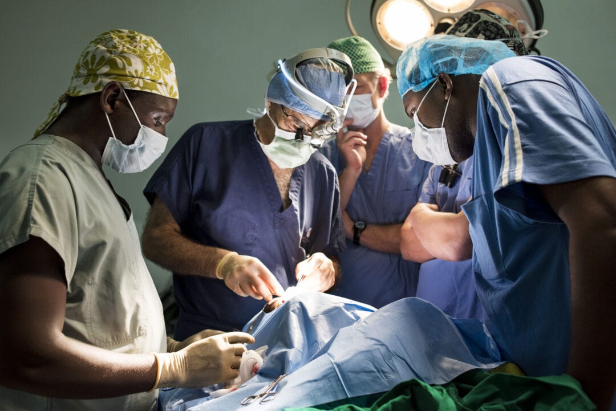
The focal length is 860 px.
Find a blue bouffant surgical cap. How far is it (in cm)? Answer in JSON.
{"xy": [445, 59], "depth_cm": 161.4}
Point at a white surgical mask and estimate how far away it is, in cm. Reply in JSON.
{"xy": [432, 139], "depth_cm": 166.6}
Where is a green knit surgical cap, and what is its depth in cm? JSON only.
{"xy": [360, 54], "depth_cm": 230.6}
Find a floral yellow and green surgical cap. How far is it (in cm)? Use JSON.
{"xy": [120, 68], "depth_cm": 158.4}
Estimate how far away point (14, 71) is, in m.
2.527
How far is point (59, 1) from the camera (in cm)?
256.7
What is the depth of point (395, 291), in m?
2.217
